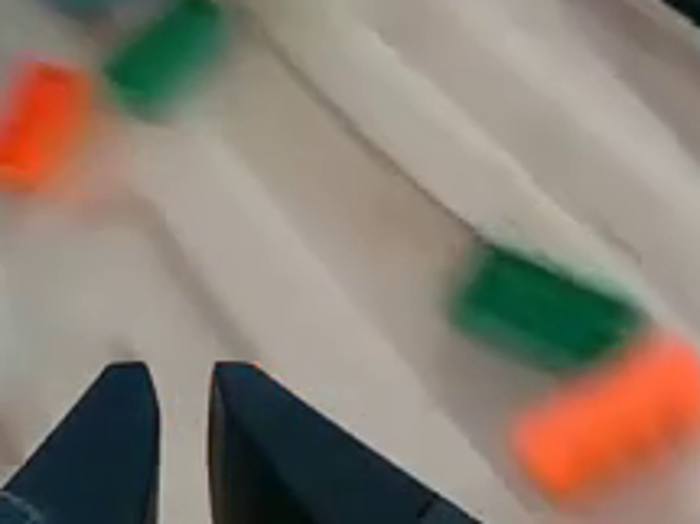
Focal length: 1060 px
The depth at point (584,271) is 44 cm.
The range from the camera to point (522,89) is 48 cm.
The camera is separated from point (167,414) by 44 cm.
The distance from the camera to point (180,209) is 48 cm.
As the crow flies, point (584,271) to point (167,414) is 17 cm.
From the lens, point (669,336) is about 42 cm away.
The range from the camera to point (265,346) is 44 cm.
The 3D distance between point (522,89) and point (180,209) comes to 16 cm.
